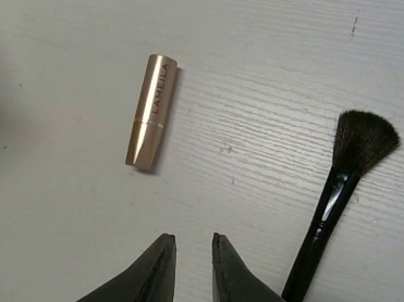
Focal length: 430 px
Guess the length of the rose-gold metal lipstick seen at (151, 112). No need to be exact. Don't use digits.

eight centimetres

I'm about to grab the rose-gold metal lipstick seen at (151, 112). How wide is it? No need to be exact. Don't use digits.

two centimetres

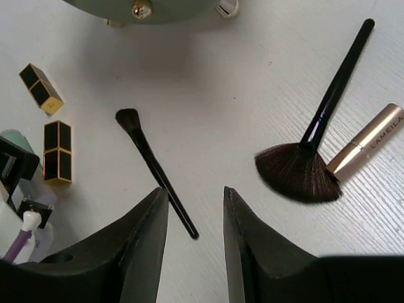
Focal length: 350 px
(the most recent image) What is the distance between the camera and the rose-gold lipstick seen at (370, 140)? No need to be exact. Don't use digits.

twenty-nine centimetres

